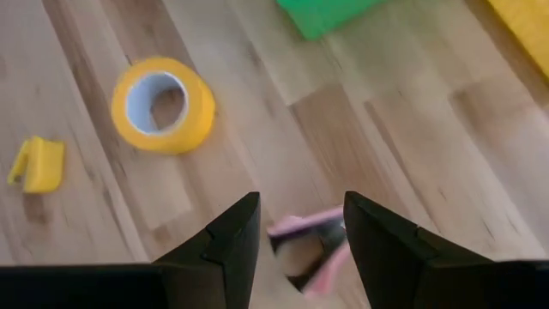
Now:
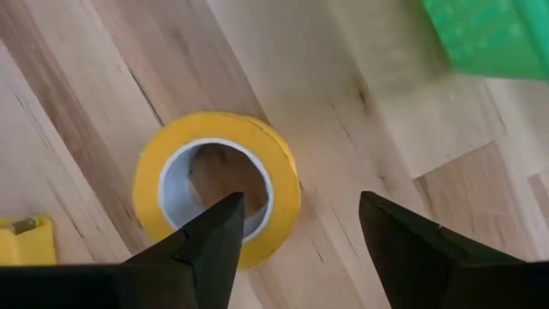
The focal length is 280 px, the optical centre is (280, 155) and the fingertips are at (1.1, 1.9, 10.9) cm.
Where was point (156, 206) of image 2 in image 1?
[124, 116]
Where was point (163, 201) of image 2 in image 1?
[128, 112]
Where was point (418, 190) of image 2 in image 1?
[291, 113]
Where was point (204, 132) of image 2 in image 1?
[155, 67]
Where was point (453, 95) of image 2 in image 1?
[309, 55]
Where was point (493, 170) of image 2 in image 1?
[340, 99]
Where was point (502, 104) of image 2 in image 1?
[339, 57]
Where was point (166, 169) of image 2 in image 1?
[131, 90]
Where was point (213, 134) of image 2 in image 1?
[159, 67]
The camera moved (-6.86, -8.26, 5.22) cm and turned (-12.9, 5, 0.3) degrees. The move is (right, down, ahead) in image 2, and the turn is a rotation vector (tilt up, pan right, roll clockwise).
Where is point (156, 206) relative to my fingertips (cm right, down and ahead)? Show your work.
Same point in image 1: (124, 116)
Lens distortion: small
Corrected for the turn = (124, 116) rotated by (12.9, -5, -0.3) degrees = (79, 45)
Disparity in y = 45 - 206 = -161 px
Pixels from centre = 45 - 155 = -110 px
Depth = (focal length · move down - pixels from centre · move ahead) / disparity = (280 · (-8.26) - (-110) · 5.22) / (-161) = (-2312.8 - (-574.2)) / (-161) = -1738.6 / (-161) = 10.8 cm
Right of the camera = (x - centre x) · depth / focal length = (156 - 280) · 10.8 / 280 = -4.8 cm
Down from the camera = (y - centre y) · depth / focal length = (206 - 155) · 10.8 / 280 = 2.0 cm
Offset = (right, down, depth) - fingertips = (-4.8, 2.0, 10.8) - (1.1, 1.9, 10.9) = (-5.9, 0.1, -0.1) cm
Would closing now pinch that exact spot? no
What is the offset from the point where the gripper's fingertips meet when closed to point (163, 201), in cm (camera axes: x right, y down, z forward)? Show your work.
Same point in image 1: (128, 112)
Lens distortion: small
Corrected for the turn = (128, 112) rotated by (12.9, -5, -0.3) degrees = (83, 40)
Disparity in y = 40 - 201 = -161 px
Pixels from centre = 40 - 155 = -115 px
Depth = (focal length · move down - pixels from centre · move ahead) / disparity = (280 · (-8.26) - (-115) · 5.22) / (-161) = (-2312.8 - (-600.3)) / (-161) = -1712.5 / (-161) = 10.6 cm
Right of the camera = (x - centre x) · depth / focal length = (163 - 280) · 10.6 / 280 = -4.4 cm
Down from the camera = (y - centre y) · depth / focal length = (201 - 155) · 10.6 / 280 = 1.7 cm
Offset = (right, down, depth) - fingertips = (-4.4, 1.7, 10.6) - (1.1, 1.9, 10.9) = (-5.5, -0.2, -0.3) cm
Would closing now pinch that exact spot? no
